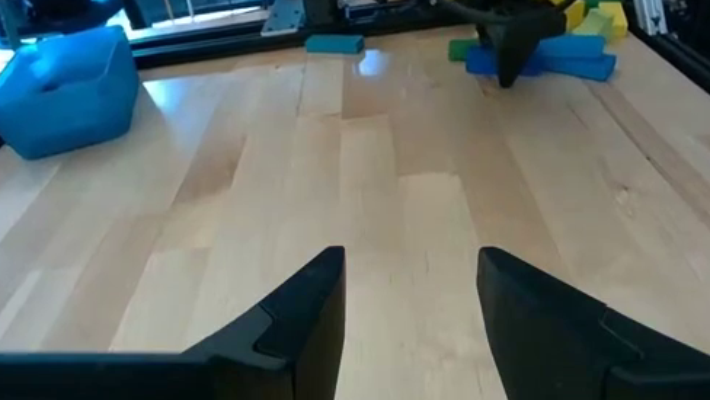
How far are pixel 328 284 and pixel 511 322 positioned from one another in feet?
0.112

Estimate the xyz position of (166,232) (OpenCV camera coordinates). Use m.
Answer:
(-0.145, 0.025, 0.363)

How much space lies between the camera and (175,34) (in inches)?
26.72

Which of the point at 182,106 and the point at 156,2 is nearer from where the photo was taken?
the point at 182,106

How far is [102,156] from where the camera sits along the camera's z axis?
46.7cm

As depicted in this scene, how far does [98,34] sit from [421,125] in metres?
0.439

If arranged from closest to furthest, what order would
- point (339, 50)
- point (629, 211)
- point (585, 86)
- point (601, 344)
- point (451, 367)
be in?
point (601, 344), point (451, 367), point (629, 211), point (585, 86), point (339, 50)

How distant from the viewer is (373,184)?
0.373 metres

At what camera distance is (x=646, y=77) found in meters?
0.436

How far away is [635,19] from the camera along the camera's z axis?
52.2 centimetres

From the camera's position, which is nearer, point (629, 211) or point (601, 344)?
point (601, 344)

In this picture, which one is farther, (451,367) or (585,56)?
(585,56)

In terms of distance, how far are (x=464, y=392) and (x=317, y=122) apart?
0.966 ft

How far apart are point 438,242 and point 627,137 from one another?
189 mm

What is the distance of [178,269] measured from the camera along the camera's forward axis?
330 mm

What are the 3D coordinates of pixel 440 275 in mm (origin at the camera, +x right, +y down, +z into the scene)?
(53, 47, 294)

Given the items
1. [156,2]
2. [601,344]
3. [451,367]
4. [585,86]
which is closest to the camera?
[601,344]

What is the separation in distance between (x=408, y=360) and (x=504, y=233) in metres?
0.112

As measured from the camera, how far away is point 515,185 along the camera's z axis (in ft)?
1.138

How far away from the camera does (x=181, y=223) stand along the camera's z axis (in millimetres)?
370

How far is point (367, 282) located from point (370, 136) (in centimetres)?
17.0

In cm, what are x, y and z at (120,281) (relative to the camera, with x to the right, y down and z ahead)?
(-16.4, 5.7, 33.0)

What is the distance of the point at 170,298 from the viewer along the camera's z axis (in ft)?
1.019
